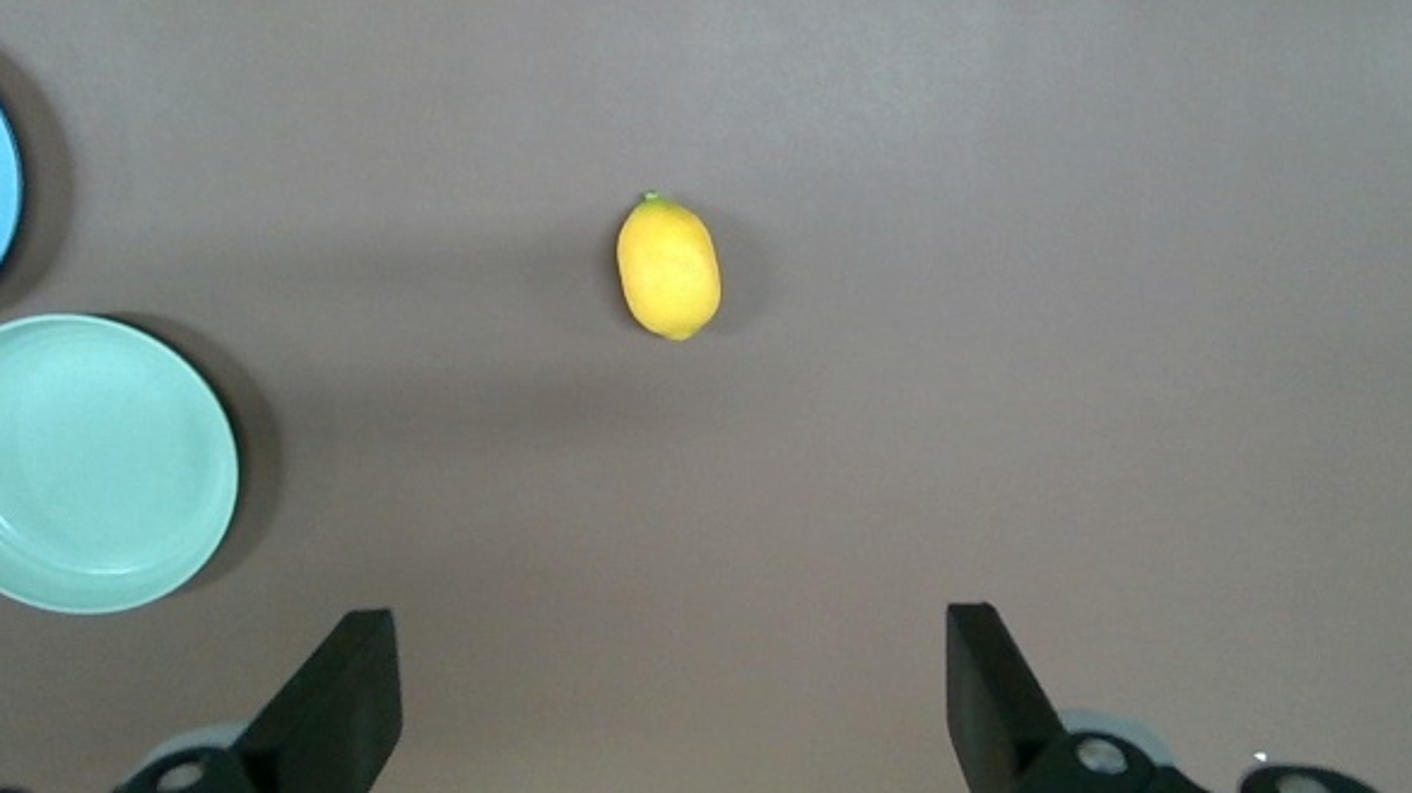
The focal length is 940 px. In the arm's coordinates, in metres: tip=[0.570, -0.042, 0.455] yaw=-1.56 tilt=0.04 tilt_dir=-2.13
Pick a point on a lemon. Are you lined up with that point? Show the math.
Lemon: at (668, 263)
Going straight down, the gripper lands at: (689, 288)
Error right in the image: about -0.012 m
Error up in the image: about 0.014 m
Image right, in the arm's axes = (cos(yaw), sin(yaw)) = (cos(-1.56), sin(-1.56)) = (0.011, -1.000)
Image up, in the arm's axes = (-sin(yaw), cos(yaw)) = (1.000, 0.011)
Move = error right * image right + error up * image up = -0.012 * (0.011, -1.000) + 0.014 * (1.000, 0.011) = (0.014, 0.012) m
New position = tip + move = (0.570, -0.042) + (0.014, 0.012) = (0.584, -0.030) m
Distance to move = sqrt(0.014^2 + 0.012^2) = 0.018 m
Lined up (within 0.02 m)? 0.018 < 0.02, so yes
